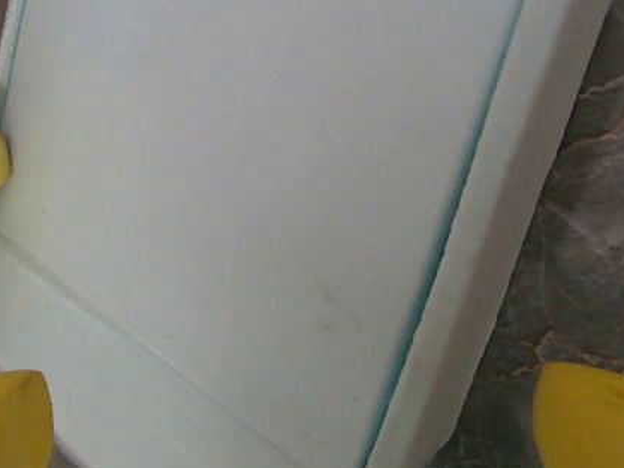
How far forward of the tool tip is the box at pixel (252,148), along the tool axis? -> 4.2 cm
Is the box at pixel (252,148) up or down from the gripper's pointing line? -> up
